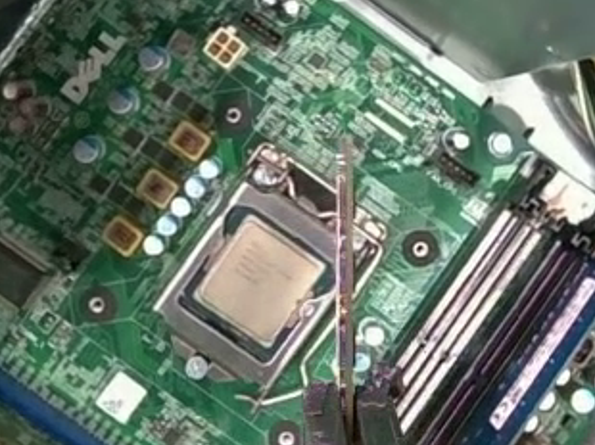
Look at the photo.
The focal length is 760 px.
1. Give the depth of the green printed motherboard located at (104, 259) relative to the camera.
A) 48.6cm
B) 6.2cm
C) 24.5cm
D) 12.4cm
C)
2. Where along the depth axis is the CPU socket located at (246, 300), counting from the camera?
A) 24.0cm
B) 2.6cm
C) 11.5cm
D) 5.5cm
A)
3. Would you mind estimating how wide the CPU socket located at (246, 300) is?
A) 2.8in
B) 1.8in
B)
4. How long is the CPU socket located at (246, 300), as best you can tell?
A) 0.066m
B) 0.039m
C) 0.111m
A)
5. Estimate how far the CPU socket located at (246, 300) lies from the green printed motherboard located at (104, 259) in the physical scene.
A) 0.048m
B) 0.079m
A)
